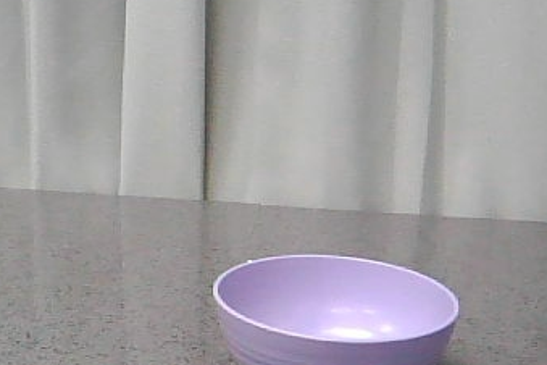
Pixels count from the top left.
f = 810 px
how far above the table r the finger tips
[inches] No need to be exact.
Approx. 6 inches.
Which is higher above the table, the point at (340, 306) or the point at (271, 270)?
The point at (271, 270).
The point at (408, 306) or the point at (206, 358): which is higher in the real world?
The point at (408, 306).
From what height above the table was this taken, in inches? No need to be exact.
Approx. 8 inches.
